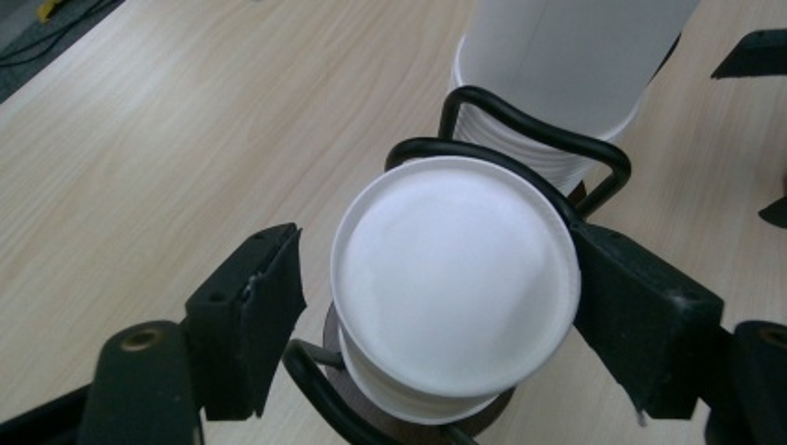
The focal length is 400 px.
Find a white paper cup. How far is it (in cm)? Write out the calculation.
Position in the image: (455, 269)
Endpoints: (336, 307), (576, 267)
Size in pixels = √((576 − 336)² + (307 − 267)²) = 243 px
Physical size ≈ 5.2 cm
Depth = focal length × physical size / size in pixels = 400 × 5.2 / 243 = 8.6 cm
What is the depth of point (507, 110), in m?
0.129
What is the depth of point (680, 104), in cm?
28.7
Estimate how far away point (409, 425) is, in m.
0.199
